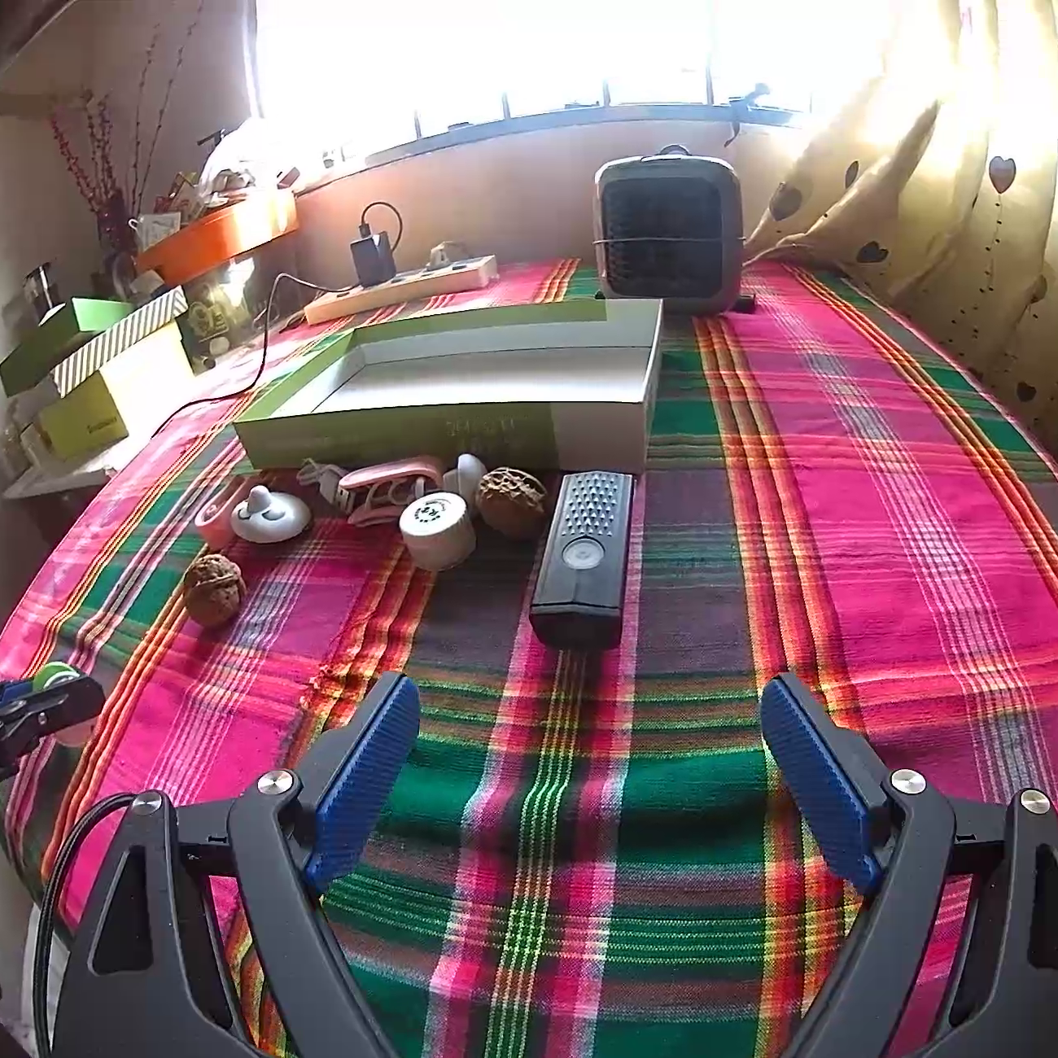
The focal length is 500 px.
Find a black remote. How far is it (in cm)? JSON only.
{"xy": [586, 554], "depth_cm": 15.5}
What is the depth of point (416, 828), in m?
0.113
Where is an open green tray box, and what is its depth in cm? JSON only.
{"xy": [460, 408], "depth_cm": 20.7}
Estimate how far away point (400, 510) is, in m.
0.205
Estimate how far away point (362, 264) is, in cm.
51.1
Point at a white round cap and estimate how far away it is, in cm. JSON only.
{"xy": [435, 530], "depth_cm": 17.5}
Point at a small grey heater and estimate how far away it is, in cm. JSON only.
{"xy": [667, 233], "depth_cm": 32.1}
